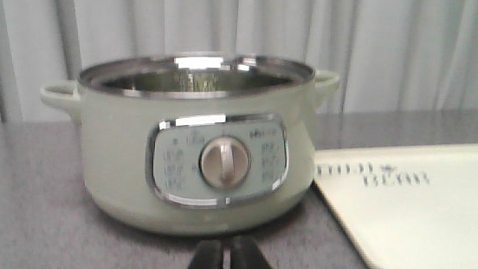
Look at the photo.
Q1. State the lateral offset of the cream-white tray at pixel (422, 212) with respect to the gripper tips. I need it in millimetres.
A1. 205 millimetres to the right

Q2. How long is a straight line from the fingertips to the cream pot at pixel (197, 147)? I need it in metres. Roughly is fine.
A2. About 0.22 metres

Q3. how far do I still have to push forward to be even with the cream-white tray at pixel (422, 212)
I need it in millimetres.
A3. About 279 millimetres

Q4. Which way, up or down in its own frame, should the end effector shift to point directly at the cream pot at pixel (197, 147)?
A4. Down

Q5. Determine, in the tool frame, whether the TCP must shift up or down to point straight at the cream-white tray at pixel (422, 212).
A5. Down

